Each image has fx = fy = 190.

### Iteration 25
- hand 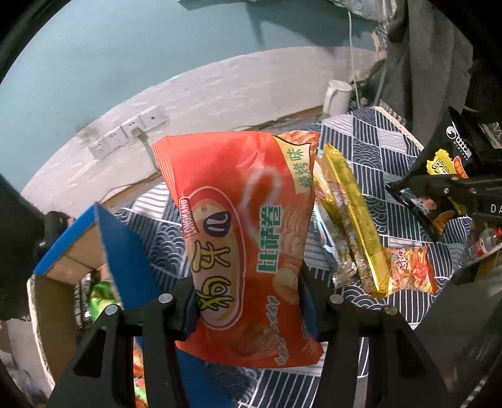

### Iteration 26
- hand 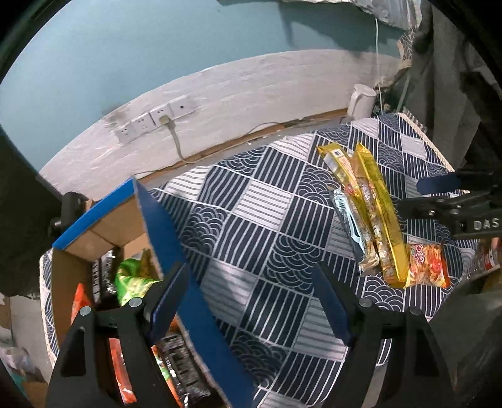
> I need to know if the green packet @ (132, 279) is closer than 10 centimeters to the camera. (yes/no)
No.
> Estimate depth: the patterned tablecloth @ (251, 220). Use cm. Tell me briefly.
28 centimeters or so.
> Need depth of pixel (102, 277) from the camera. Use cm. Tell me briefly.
24 centimeters or so.
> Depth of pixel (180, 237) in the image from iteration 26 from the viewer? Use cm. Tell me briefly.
Estimated at 30 centimeters.
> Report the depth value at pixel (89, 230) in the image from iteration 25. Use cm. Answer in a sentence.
It's about 21 centimeters away.
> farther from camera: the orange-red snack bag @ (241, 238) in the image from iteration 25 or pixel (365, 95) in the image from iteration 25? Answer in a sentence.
Pixel (365, 95) in the image from iteration 25 is further.
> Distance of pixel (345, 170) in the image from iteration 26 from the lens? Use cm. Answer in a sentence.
I'd estimate 29 centimeters.
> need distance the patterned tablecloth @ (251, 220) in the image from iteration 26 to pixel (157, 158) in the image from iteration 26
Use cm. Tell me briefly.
About 72 centimeters.
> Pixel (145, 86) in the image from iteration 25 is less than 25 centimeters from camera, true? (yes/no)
No.
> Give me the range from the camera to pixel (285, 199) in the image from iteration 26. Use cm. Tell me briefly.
Looks like 30 centimeters.
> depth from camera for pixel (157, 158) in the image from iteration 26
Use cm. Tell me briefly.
Roughly 80 centimeters.
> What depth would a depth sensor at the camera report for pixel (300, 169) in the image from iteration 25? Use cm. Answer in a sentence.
Pixel (300, 169) in the image from iteration 25 sits about 10 centimeters away.
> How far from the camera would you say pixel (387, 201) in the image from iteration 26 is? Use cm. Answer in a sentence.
I'd say 22 centimeters.
